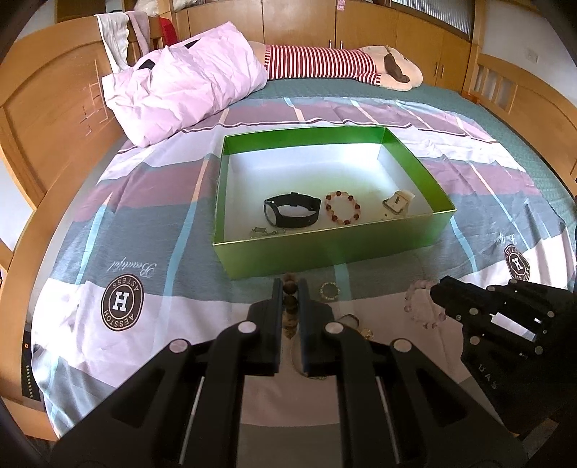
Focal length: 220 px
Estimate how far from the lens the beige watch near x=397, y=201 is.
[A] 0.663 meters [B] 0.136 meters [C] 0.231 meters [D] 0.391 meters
[C]
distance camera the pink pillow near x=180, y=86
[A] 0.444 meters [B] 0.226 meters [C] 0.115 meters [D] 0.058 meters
[A]
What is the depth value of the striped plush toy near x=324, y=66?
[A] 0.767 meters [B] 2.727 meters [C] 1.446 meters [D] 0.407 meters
[A]
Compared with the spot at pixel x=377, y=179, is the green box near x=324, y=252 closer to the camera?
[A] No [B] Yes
[B]
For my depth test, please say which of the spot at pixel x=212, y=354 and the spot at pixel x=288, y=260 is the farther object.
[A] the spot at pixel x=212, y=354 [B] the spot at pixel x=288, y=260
[B]
